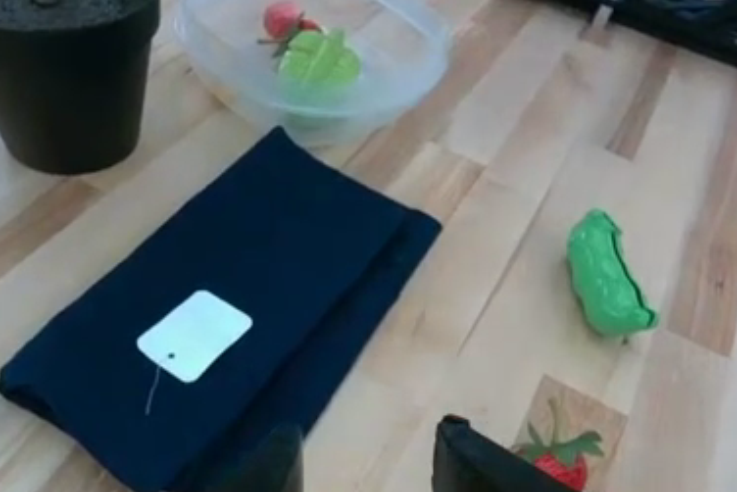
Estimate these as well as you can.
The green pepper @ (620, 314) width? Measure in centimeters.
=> To grasp the green pepper @ (620, 314), the gripper must open about 2.9 cm.
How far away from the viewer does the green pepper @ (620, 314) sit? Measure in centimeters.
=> From where the picture was taken, the green pepper @ (620, 314) is about 32.8 cm away.
